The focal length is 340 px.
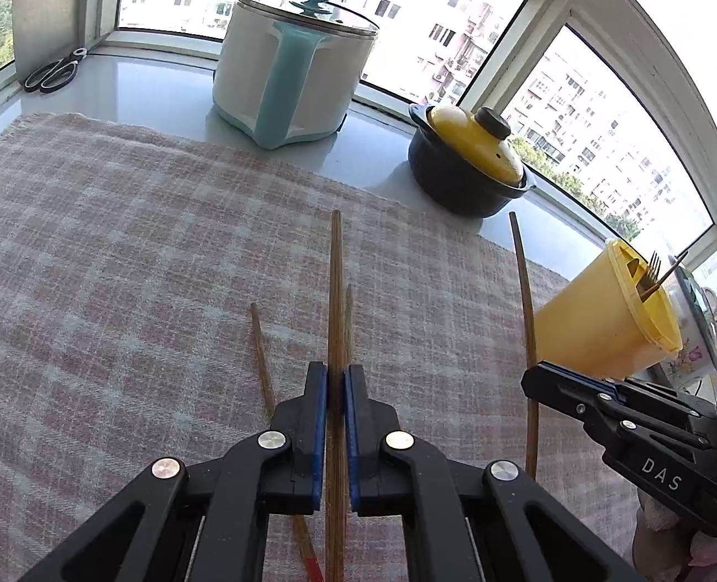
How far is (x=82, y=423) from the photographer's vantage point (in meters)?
0.142

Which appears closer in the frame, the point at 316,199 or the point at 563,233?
the point at 316,199

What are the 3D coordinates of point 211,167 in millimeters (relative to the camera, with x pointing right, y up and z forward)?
(-139, 118, 288)

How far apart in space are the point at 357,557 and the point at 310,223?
0.269m

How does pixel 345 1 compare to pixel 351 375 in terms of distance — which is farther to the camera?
pixel 345 1

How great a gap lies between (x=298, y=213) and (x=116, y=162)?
0.620 ft

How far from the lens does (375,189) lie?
1.220 ft

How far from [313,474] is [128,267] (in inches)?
8.47

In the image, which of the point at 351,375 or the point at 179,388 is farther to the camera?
the point at 179,388

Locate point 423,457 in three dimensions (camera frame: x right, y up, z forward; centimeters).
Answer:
(1.6, -4.0, 7.5)

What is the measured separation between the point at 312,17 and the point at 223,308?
0.869 feet

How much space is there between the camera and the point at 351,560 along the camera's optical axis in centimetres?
16.6

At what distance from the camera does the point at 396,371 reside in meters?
0.255

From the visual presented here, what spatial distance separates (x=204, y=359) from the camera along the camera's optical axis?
0.200 m

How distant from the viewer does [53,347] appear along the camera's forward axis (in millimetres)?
153

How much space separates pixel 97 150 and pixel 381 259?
12.10 inches

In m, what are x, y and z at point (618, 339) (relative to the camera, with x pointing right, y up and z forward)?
(0.230, -0.043, 0.232)

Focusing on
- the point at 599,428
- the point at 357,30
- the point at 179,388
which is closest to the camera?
the point at 599,428

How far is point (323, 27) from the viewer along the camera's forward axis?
0.241 meters

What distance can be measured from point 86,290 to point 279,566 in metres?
0.222

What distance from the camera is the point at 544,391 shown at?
152 mm

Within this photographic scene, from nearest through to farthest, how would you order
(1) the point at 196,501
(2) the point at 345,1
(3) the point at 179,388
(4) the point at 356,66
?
1. (1) the point at 196,501
2. (3) the point at 179,388
3. (4) the point at 356,66
4. (2) the point at 345,1

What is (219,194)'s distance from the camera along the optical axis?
0.901 feet
